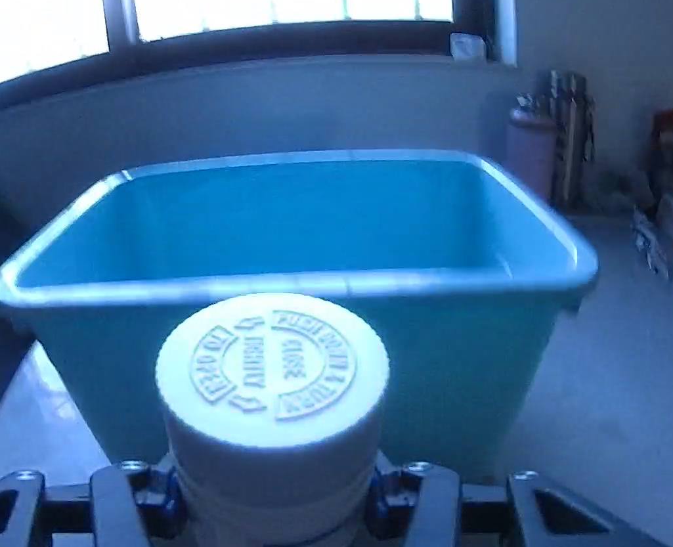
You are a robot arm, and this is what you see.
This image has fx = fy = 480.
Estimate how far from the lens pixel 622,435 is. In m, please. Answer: 0.345
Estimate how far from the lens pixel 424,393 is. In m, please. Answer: 0.249
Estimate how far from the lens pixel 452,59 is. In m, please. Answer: 0.810
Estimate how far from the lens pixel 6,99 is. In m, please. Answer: 0.884
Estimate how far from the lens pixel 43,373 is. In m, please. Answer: 0.427
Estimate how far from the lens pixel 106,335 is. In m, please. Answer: 0.220
